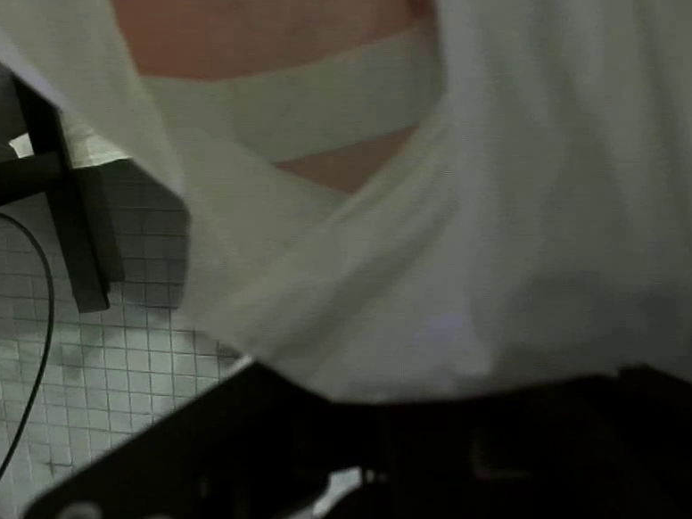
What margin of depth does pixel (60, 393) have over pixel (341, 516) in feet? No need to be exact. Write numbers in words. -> Four feet.
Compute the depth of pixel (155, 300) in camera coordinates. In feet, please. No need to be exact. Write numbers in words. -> Four feet.
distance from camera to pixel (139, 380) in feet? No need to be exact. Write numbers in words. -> Five feet.
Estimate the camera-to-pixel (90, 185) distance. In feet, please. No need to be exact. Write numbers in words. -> Four feet.
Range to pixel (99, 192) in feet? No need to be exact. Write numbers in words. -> Four feet.
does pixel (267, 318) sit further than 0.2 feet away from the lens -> Yes.
